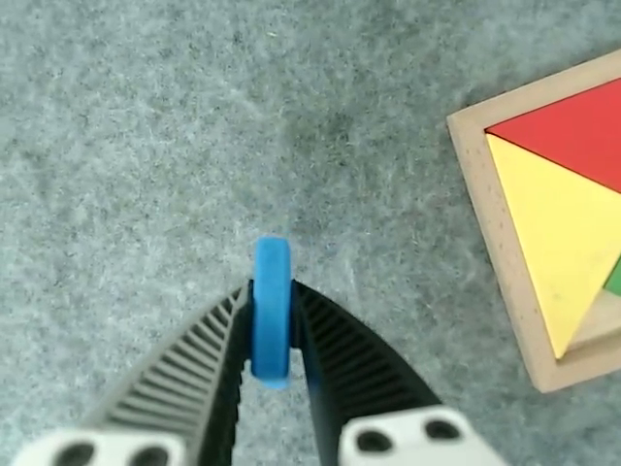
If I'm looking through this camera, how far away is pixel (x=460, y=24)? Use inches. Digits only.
6.2
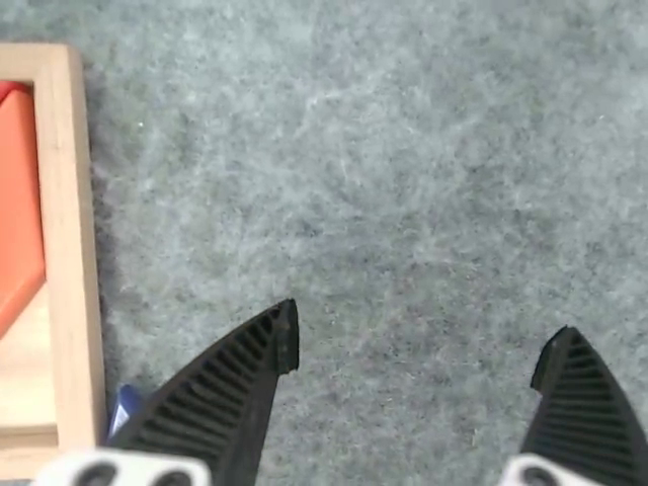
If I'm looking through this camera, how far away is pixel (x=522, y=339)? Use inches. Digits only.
5.8
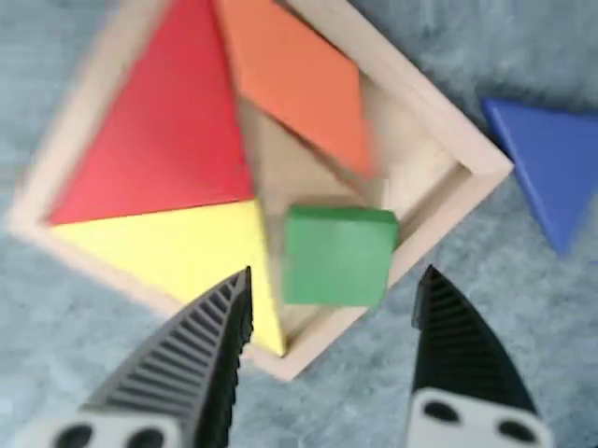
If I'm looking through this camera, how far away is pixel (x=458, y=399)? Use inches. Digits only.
3.0
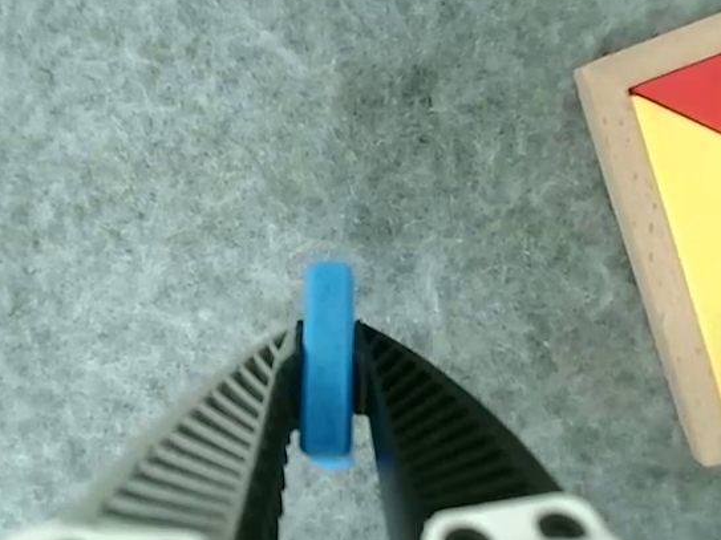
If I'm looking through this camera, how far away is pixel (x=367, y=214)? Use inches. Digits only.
6.2
